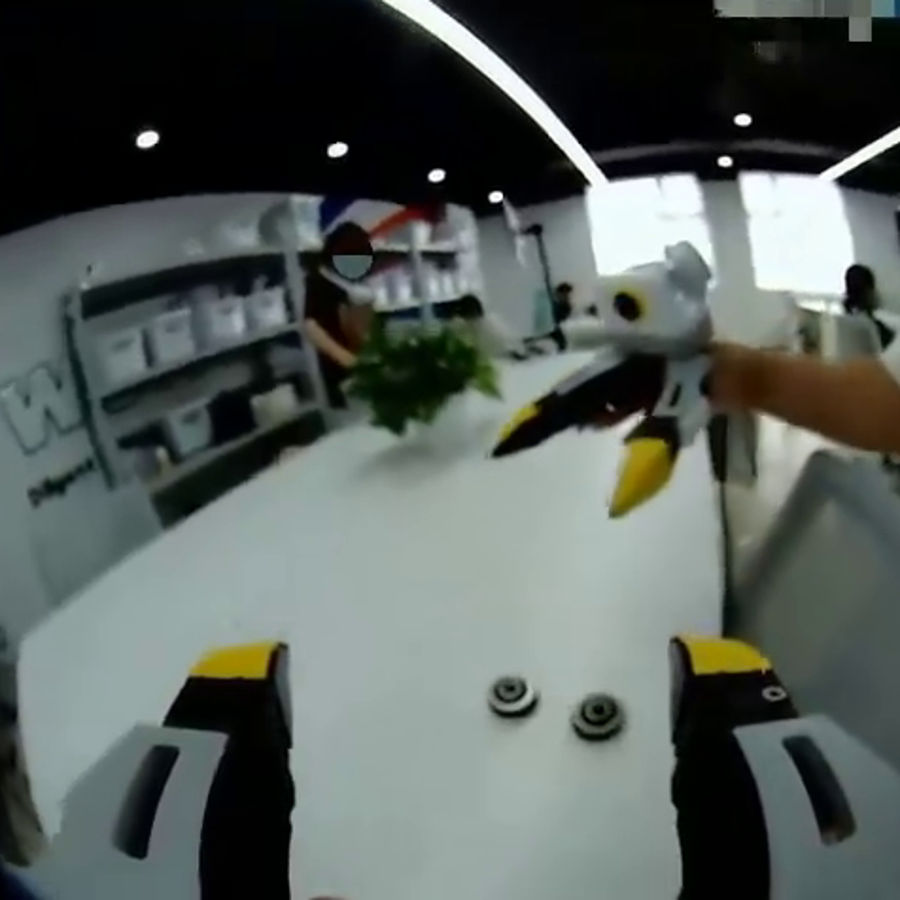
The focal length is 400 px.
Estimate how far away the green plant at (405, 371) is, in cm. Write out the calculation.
Actual size ≈ 30.7 cm
Opposite edges: (351, 393), (474, 345)
Size in pixels = √((474 - 351)² + (393 - 345)²) = 132 px
Depth = focal length · actual size / size in pixels = 400 · 30.7 / 132 = 93.0 cm
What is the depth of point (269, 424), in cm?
226.4
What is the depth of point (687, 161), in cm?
350.9
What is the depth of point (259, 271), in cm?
233.1
